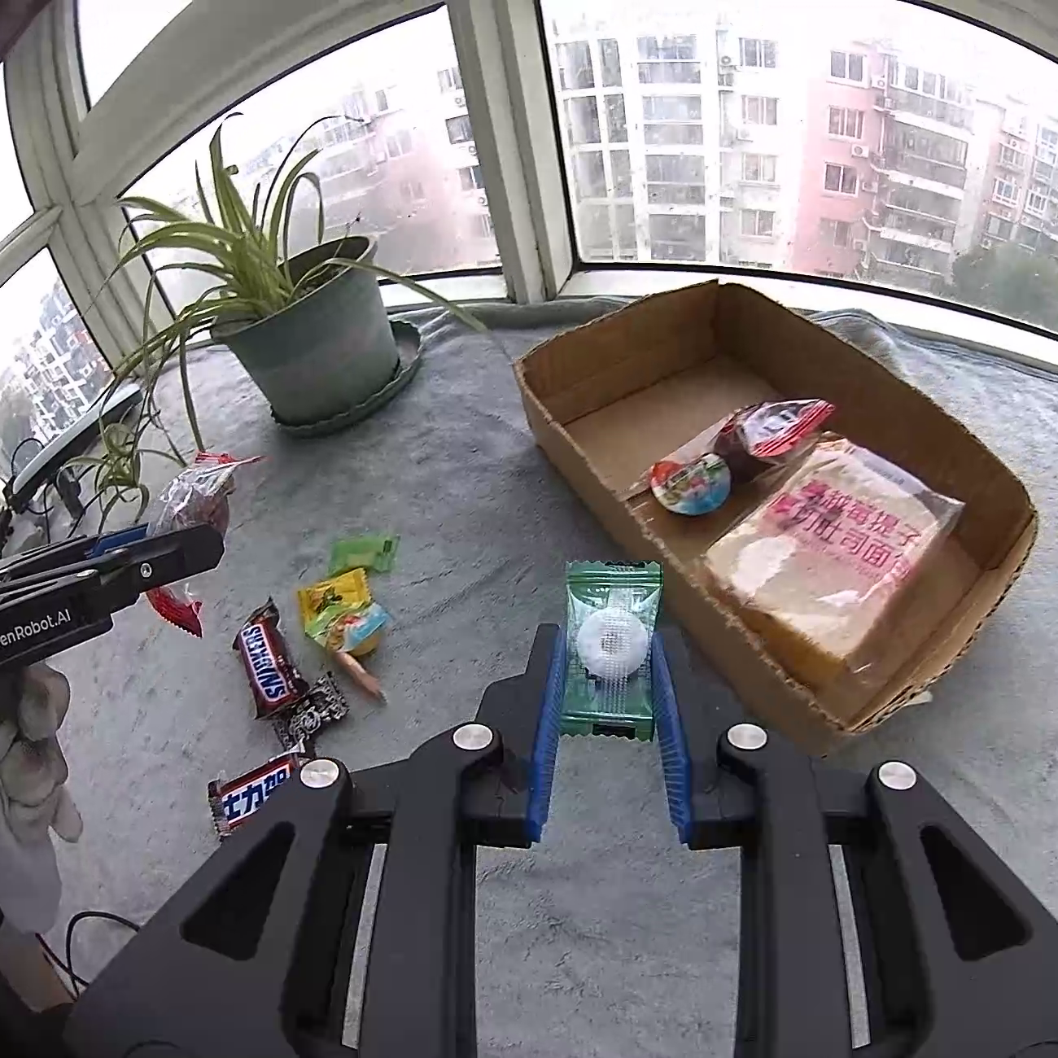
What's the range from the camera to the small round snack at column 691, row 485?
25.6 cm
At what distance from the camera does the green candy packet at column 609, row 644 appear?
12.4 cm
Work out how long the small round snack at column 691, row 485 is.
4.2 cm
